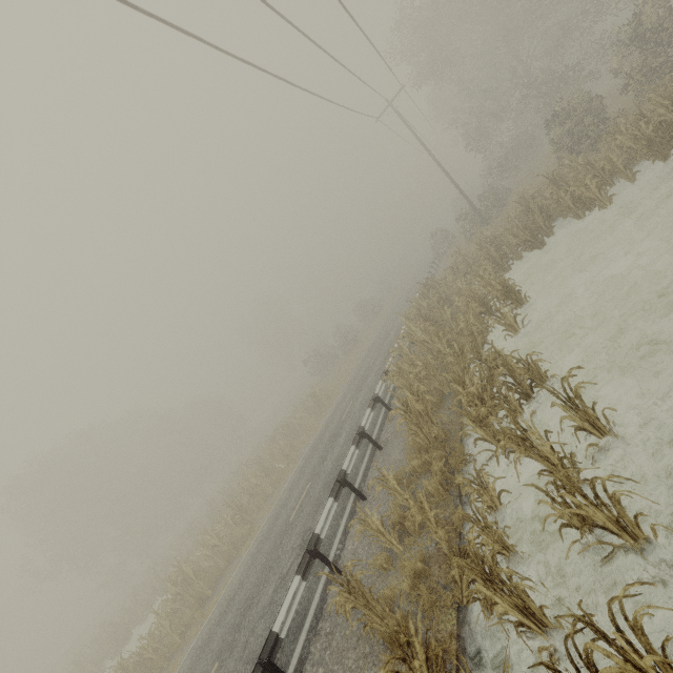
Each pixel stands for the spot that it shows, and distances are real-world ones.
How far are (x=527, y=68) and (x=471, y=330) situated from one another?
91.6 ft

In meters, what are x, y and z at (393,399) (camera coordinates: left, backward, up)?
(-2.32, -13.62, -2.53)

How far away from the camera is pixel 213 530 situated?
51.4 ft

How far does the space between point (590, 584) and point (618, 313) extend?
6.05 meters

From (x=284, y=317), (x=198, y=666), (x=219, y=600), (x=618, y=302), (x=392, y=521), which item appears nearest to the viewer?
(x=392, y=521)

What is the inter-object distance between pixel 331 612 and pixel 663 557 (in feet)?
18.6

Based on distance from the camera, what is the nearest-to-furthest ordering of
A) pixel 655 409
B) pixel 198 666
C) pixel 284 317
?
1. pixel 655 409
2. pixel 198 666
3. pixel 284 317

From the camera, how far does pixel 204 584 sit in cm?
1398

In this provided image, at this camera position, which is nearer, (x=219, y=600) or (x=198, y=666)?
(x=198, y=666)

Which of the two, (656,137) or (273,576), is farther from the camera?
(656,137)

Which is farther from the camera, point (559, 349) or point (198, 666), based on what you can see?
point (198, 666)

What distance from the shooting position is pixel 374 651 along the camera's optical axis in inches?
205

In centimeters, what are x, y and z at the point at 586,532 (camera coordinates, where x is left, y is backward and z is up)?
(-318, -429, -250)

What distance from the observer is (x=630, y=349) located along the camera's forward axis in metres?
6.72

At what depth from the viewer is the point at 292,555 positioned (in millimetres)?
9609

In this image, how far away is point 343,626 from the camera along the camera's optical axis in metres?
6.20

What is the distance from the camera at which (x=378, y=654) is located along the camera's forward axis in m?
5.12

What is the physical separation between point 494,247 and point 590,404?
36.7 ft
